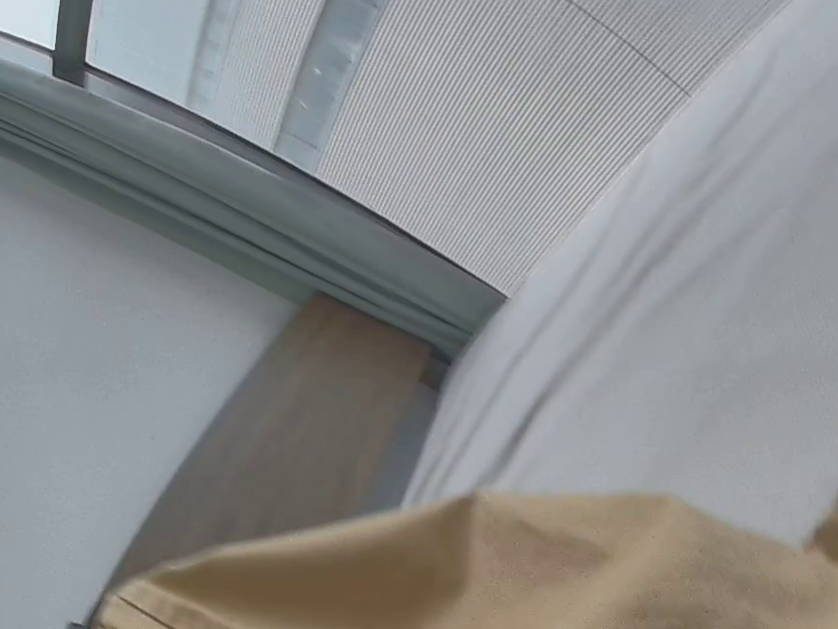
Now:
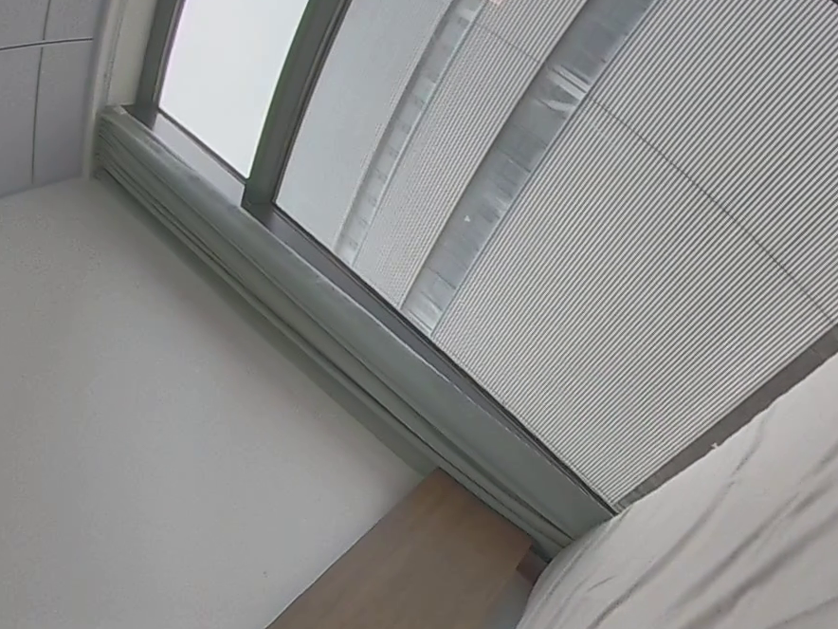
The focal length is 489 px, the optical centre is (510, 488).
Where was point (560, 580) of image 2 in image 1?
[465, 368]
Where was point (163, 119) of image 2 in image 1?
out of view
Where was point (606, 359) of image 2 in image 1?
[472, 128]
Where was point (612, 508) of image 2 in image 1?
[506, 294]
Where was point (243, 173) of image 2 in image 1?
[48, 45]
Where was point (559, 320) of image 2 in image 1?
[414, 96]
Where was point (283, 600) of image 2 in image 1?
[181, 459]
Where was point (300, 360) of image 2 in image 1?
[147, 217]
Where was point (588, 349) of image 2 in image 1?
[450, 122]
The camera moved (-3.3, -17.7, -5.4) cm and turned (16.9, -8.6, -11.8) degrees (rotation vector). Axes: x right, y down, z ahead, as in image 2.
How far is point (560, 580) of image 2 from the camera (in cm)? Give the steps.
In image 1: (465, 368)
Lens distortion: small
Corrected for the turn = (465, 368) rotated by (-16.9, 8.6, 11.8) degrees = (549, 515)
Parallax in y = 515 − 580 = -65 px
Pixels from centre = 515 − 488 = 27 px
Depth = (focal length × move down − pixels from centre × move ahead) / parallax = (489 × (-17.7) − 27 × (-5.4)) / (-65) = (-8655.3 − (-145.8)) / (-65) = -8509.5 / (-65) = 130.9 cm
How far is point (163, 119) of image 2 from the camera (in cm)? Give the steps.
In image 1: out of view, so can't triangulate
Depth ≈ 149.6 cm
